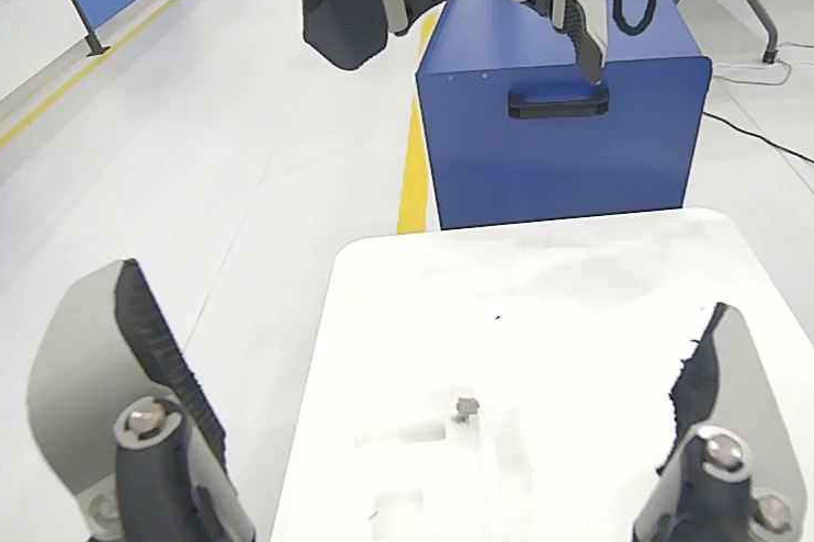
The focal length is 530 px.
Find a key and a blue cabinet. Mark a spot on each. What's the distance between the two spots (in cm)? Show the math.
Key: at (464, 407), depth ≈ 54.8 cm
Blue cabinet: at (561, 131), depth ≈ 76.7 cm
Gap across the image ≈ 38.3 cm
Depth gap = 76.7 − 54.8 = 21.9 cm
Distance = √(gap across the image² + depth gap²) = √(38.3² + 21.9²) = 44.1 cm
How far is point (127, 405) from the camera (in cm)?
8.6
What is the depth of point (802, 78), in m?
2.23
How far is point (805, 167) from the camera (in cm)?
179.4
